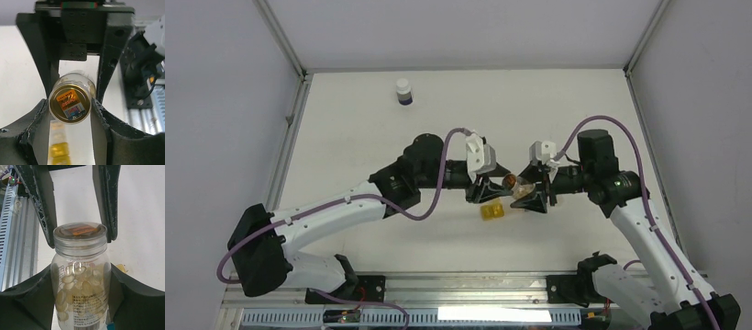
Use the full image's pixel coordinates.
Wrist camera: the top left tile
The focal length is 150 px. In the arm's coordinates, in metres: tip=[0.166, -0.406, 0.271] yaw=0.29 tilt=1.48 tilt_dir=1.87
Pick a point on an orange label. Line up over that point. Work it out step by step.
Orange label: pixel (68, 105)
Going straight down, the gripper lands at: (71, 103)
Error right in the picture ≈ -0.002 m
Error up in the picture ≈ -0.008 m
Picture right, in the arm's axes = (cos(yaw), sin(yaw)) = (cos(0.29), sin(0.29)) = (0.958, 0.286)
Picture up, in the arm's axes = (-sin(yaw), cos(yaw)) = (-0.286, 0.958)
Move = error right × picture right + error up × picture up = -0.002 × (0.958, 0.286) + (-0.008) × (-0.286, 0.958) = (0.000, -0.008) m
New position = tip + move = (0.166, -0.406) + (0.000, -0.008) = (0.166, -0.414) m
Length of the move = √(0.000² + (-0.008)²) = 0.008 m
Lined up before moving (within 0.02 m)? 0.008 < 0.02, so yes
